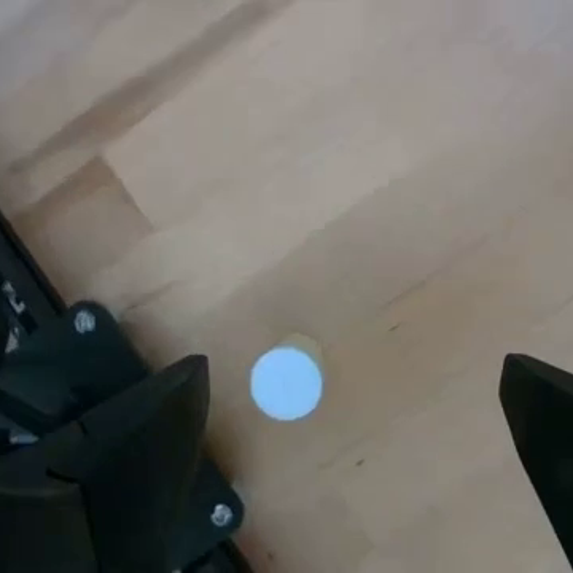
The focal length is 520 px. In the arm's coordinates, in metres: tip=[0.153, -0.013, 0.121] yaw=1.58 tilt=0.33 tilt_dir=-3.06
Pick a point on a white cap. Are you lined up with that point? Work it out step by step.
White cap: pixel (287, 376)
Spot straight below the gripper: (333, 327)
Error right in the image: about -0.019 m
Error up in the image: about -0.013 m
Image right, in the arm's axes = (cos(yaw), sin(yaw)) = (cos(1.58), sin(1.58)) = (-0.009, 1.000)
Image up, in the arm's axes = (-sin(yaw), cos(yaw)) = (-1.000, -0.009)
Move = error right * image right + error up * image up = -0.019 * (-0.009, 1.000) + (-0.013) * (-1.000, -0.009) = (0.013, -0.019) m
Target = tip + move = (0.153, -0.013) + (0.013, -0.019) = (0.166, -0.032) m
Length of the move = sqrt(0.013^2 + (-0.019)^2) = 0.023 m
Lined up (within 0.02 m)? 0.023 >= 0.02, so no
